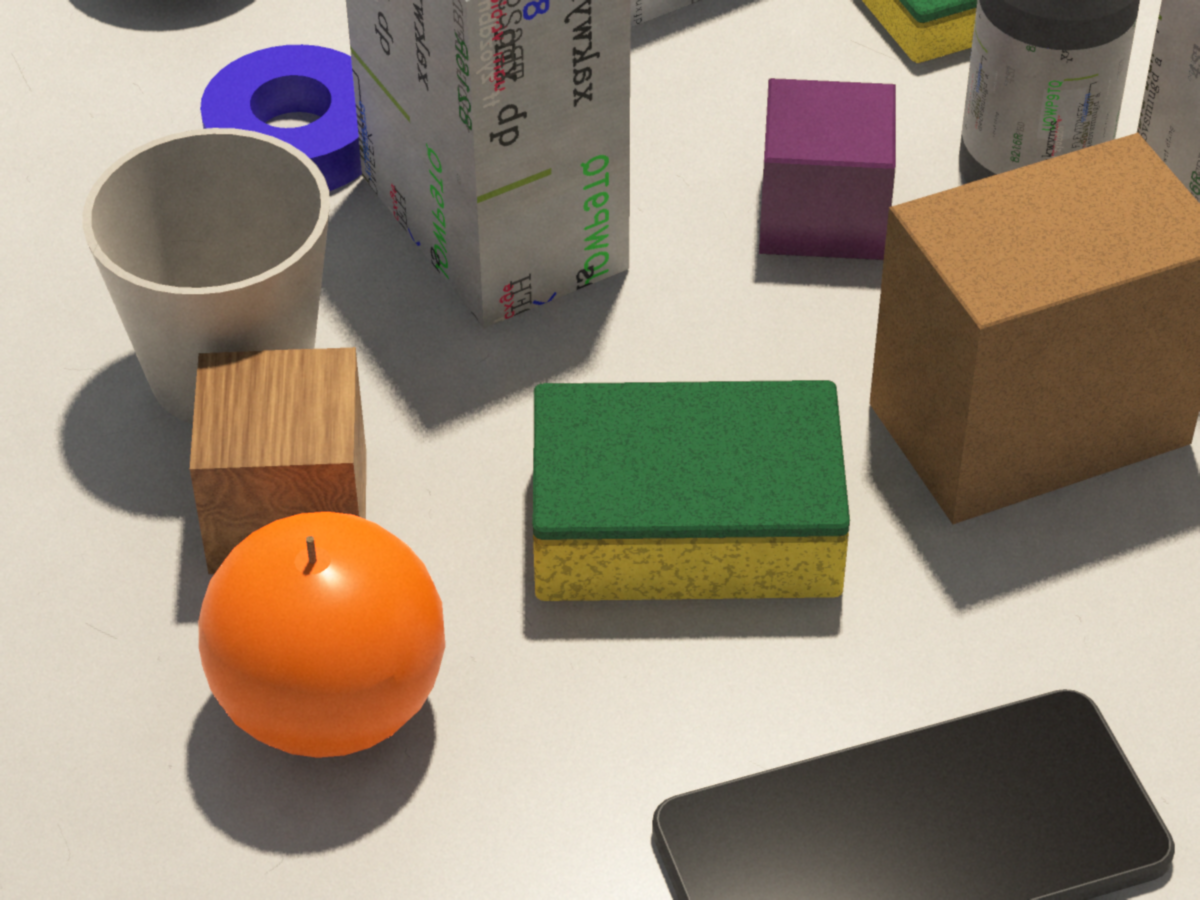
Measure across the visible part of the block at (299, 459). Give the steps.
Actual size: about 6.1 cm
Opposite edges: (190, 463), (366, 457)
Apparent size = sqrt((366 - 190)^2 + (463 - 457)^2) = 176 px
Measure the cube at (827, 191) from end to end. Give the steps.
Actual size: about 6.6 cm
Opposite edges: (824, 256), (833, 81)
Apparent size = sqrt((833 - 824)^2 + (256 - 81)^2) = 175 px
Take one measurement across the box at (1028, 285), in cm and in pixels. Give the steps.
Actual size: about 11.3 cm
Opposite edges: (995, 175), (1087, 478)
Apparent size = sqrt((1087 - 995)^2 + (478 - 175)^2) = 317 px
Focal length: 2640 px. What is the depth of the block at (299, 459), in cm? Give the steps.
Depth = focal length * actual size / apparent size = 2640 * 6.1 / 176 = 91.5 cm
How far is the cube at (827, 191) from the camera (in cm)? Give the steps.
Depth = focal length * actual size / apparent size = 2640 * 6.6 / 175 = 99.6 cm
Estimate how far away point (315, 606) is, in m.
0.79
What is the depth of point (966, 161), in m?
1.02
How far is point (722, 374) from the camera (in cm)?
95.6
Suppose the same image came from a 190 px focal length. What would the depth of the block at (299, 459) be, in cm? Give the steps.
Depth = focal length * actual size / apparent size = 190 * 6.1 / 176 = 6.6 cm
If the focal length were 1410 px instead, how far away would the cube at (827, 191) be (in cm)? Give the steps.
Depth = focal length * actual size / apparent size = 1410 * 6.6 / 175 = 53.2 cm
